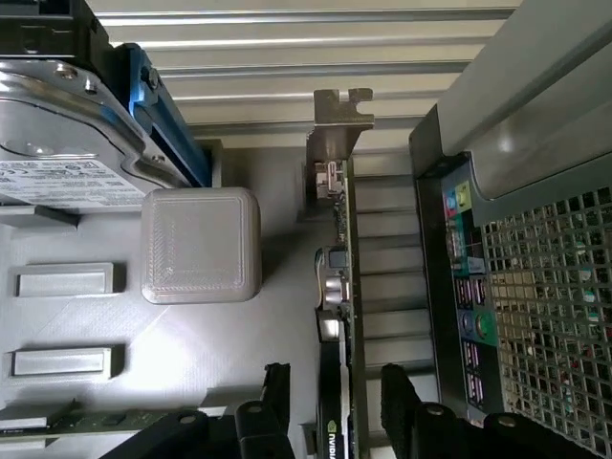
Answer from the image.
<question>If someone pokes the right side of the grey metal drive from the camera's perspective, does it slide farther or closer with respect to the square grey block at column 201, row 245?</question>
<answer>farther</answer>
<question>The grey metal drive sits toward which compass direction, east or west, if this photo was taken with the camera level and looking north?</question>
<answer>west</answer>
<question>In OpenGL-style texture coordinates with v = 0 at the bottom of the image, which has the greater v, the square grey block at column 201, row 245 or the grey metal drive?</question>
<answer>the grey metal drive</answer>
